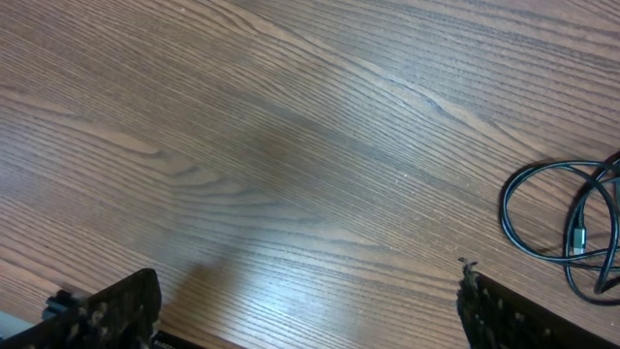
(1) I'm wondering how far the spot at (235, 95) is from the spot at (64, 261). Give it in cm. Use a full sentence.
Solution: The segment joining the spot at (64, 261) and the spot at (235, 95) has a length of 27.6 centimetres.
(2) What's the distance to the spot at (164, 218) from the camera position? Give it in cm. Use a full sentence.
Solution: From the viewpoint of this photo, the spot at (164, 218) is 34.2 centimetres away.
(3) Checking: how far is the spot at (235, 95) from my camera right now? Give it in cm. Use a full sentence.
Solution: The distance from the camera to the spot at (235, 95) is 31.5 centimetres.
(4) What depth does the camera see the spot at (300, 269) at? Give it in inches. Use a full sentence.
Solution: The spot at (300, 269) appears at a camera distance of 13.7 inches.
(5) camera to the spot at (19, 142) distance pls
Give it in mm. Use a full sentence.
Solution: Measured from the camera, the spot at (19, 142) is 333 millimetres away.
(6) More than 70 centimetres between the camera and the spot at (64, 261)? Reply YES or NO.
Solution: NO.
